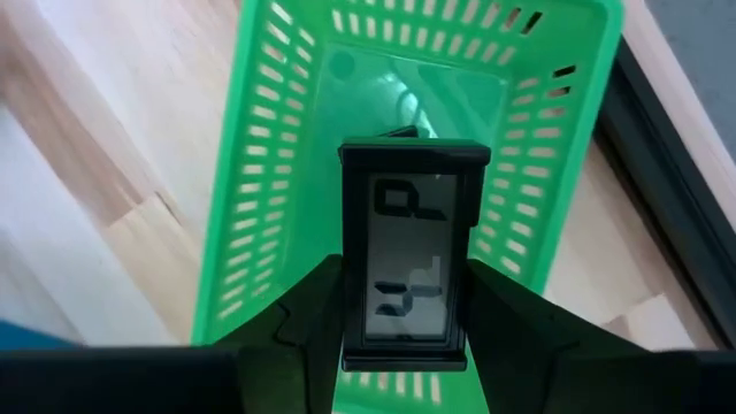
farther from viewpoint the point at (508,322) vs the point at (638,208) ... the point at (638,208)
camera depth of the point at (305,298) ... 3.0 inches
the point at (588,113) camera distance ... 4.4 inches
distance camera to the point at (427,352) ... 3.8 inches
